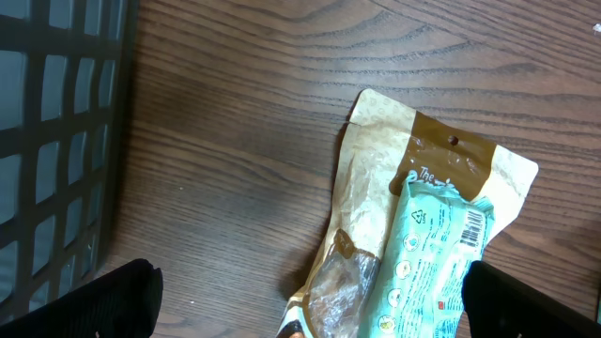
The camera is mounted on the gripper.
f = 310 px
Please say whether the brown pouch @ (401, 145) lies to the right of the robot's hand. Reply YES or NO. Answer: YES
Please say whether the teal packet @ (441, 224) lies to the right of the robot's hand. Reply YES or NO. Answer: YES
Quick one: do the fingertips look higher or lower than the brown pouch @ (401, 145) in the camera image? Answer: lower
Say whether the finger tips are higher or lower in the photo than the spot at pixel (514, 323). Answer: higher
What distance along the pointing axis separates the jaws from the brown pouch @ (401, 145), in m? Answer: approx. 0.127 m
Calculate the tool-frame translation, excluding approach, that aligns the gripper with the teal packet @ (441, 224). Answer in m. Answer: right by 0.094 m; down by 0.051 m
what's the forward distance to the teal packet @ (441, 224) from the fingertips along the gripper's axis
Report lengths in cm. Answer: approx. 9.6 cm
